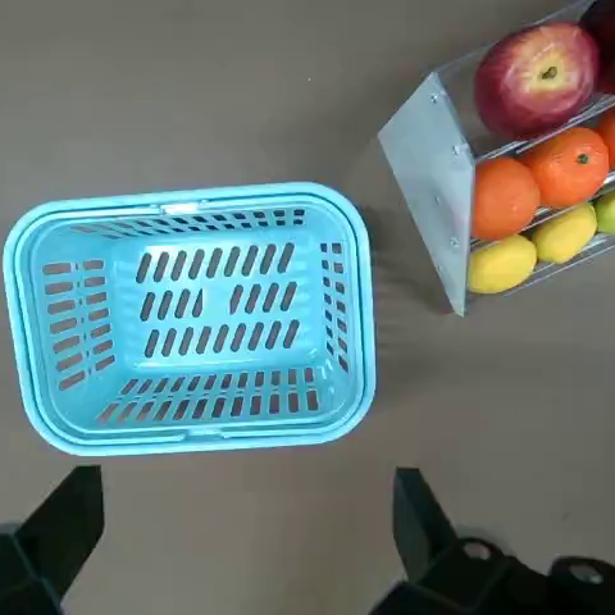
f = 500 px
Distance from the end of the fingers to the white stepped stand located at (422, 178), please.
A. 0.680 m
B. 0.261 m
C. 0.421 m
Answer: C
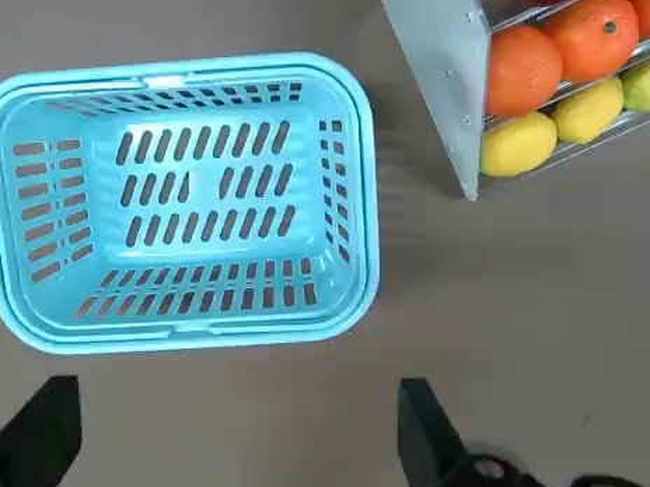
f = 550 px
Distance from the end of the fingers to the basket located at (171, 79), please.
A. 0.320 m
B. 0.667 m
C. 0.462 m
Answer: A
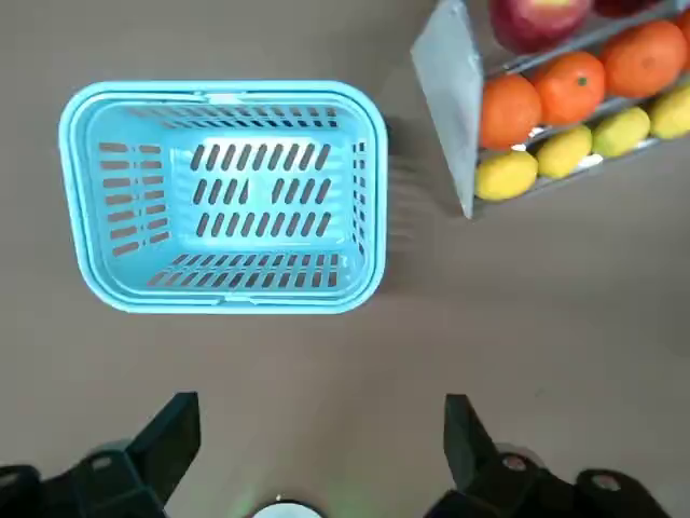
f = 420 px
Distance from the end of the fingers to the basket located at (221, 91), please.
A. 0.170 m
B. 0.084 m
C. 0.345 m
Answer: C
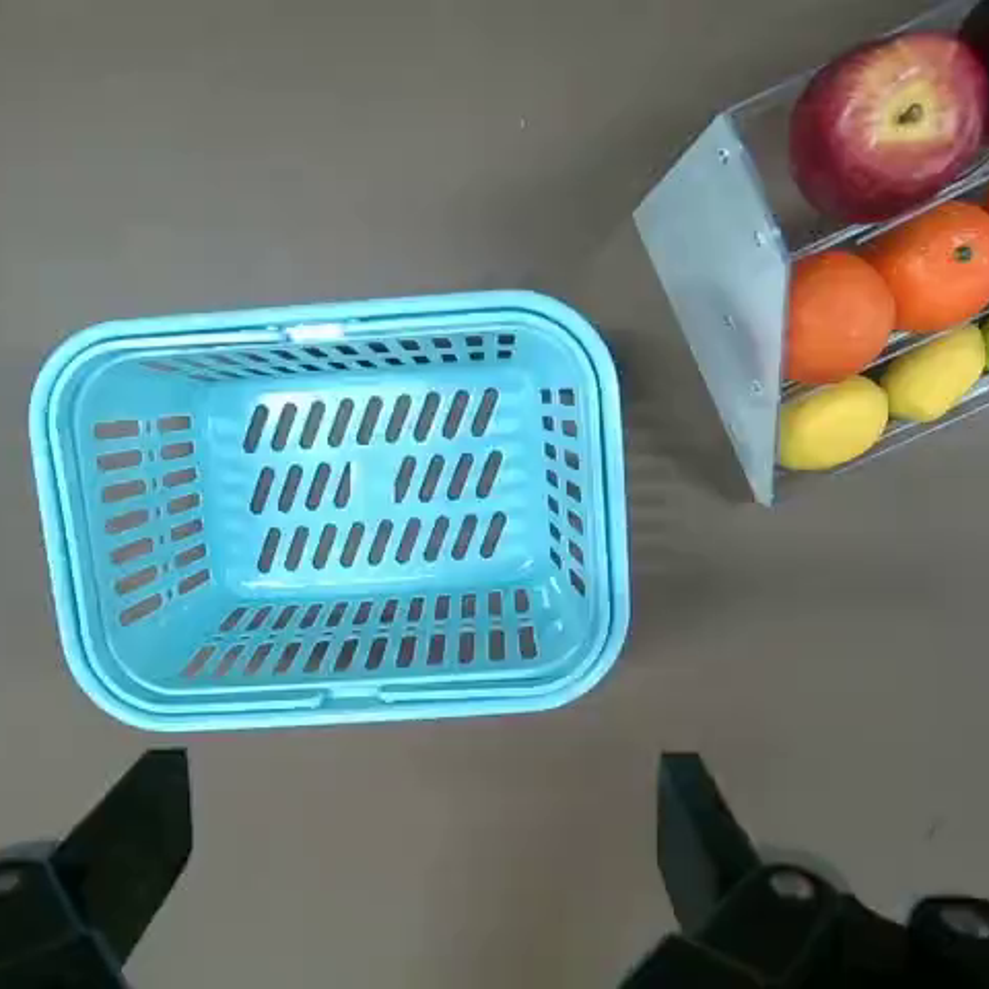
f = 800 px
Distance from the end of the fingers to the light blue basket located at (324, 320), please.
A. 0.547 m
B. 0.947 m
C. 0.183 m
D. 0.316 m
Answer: D
